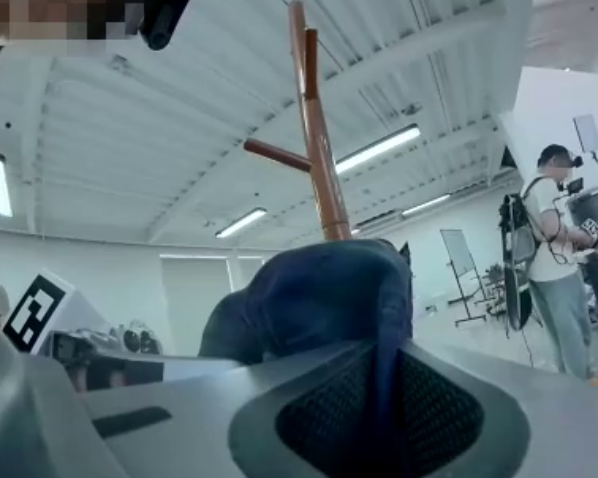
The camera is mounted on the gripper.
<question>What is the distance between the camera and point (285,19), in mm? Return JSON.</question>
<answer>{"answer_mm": 1366}</answer>
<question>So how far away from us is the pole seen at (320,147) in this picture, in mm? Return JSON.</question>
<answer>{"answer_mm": 299}</answer>
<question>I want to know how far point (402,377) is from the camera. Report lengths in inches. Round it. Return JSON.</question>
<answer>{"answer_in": 3}</answer>
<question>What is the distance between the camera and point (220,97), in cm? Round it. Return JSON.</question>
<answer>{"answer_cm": 202}</answer>
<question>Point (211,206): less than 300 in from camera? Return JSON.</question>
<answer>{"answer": true}</answer>
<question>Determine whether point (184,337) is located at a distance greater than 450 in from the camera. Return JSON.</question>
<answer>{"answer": false}</answer>
